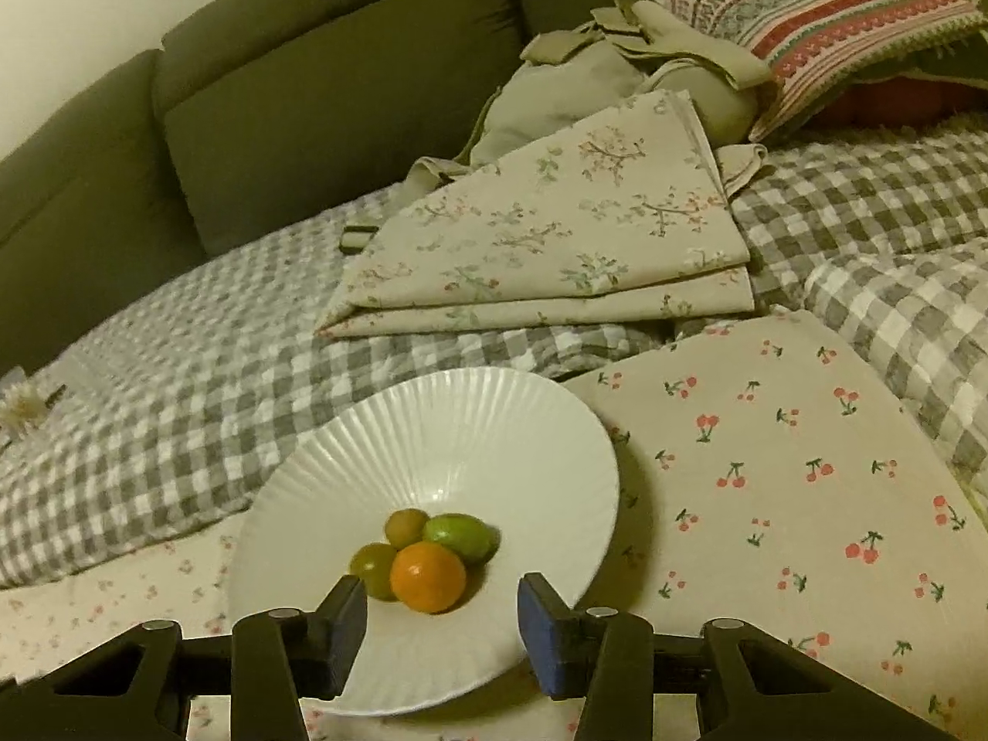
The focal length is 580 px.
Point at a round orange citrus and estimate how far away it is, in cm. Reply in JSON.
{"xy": [429, 576], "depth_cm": 25.9}
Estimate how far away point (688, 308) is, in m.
0.314
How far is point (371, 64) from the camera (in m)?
0.651
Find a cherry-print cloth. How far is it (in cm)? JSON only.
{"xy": [790, 503], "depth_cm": 22.4}
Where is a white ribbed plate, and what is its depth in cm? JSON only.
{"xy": [504, 418], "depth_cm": 31.8}
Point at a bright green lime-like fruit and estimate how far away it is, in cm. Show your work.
Pixel: (460, 538)
Endpoints: (432, 517), (494, 554)
Span in pixels = √((494 − 432)² + (554 − 517)²) = 72 px
Actual span ≈ 3.5 cm
Distance = focal length × actual span ÷ span in pixels = 580 × 3.5 ÷ 72 = 28.2 cm
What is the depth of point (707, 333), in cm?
30.4
